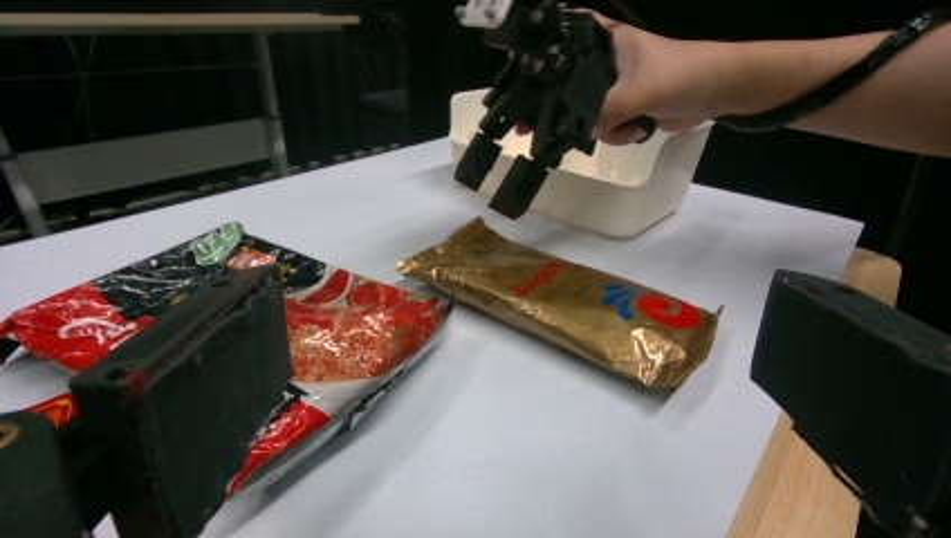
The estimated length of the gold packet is 0.190 m.
